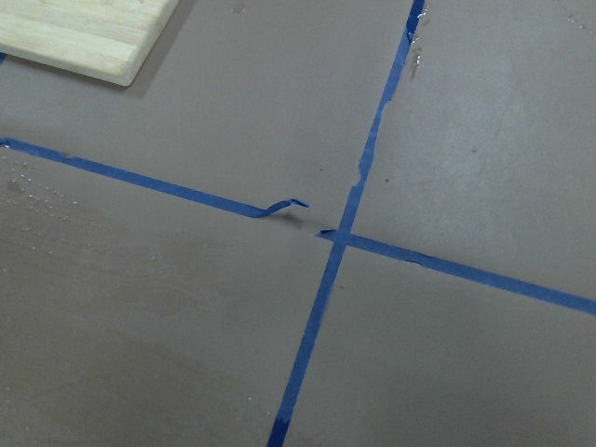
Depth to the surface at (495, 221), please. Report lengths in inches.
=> approx. 13.0 inches
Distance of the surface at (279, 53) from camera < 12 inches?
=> no
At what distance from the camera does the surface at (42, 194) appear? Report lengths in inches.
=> approx. 15.2 inches
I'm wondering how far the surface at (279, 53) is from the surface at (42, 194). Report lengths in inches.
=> approx. 9.9 inches
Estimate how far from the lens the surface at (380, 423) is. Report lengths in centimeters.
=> approx. 29.4 centimeters
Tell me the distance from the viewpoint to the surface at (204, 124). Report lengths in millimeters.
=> approx. 391 millimeters
